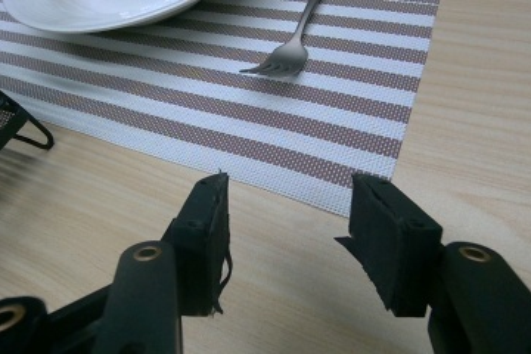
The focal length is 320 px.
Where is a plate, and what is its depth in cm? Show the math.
Pixel: (65, 16)
Endpoints: (11, 16), (171, 16)
Size in the image = 171 - 11 = 160 px
Actual size ≈ 10.7 cm
Distance = focal length · actual size / size in the image = 320 · 10.7 / 160 = 21.4 cm
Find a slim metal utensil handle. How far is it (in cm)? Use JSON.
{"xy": [300, 25], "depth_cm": 21.1}
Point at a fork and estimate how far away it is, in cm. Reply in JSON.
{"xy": [282, 64], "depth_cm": 19.4}
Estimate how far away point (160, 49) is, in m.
0.228
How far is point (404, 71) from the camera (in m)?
0.183
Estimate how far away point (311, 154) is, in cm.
16.4
